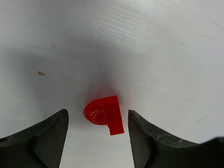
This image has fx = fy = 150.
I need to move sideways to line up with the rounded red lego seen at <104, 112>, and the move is 0.6 cm to the right.
